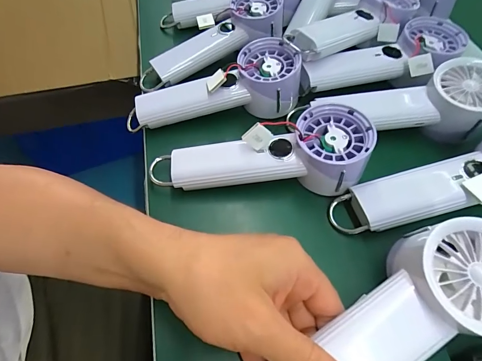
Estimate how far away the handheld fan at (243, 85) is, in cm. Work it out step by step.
Edge pixels: (135, 97), (299, 82)
Real span: about 17.4 cm
Span in the image = sqrt((299 - 135)^2 + (97 - 82)^2) = 165 px
Focal length: about 320 px
Depth = focal length * real span / span in the image = 320 * 17.4 / 165 = 33.7 cm
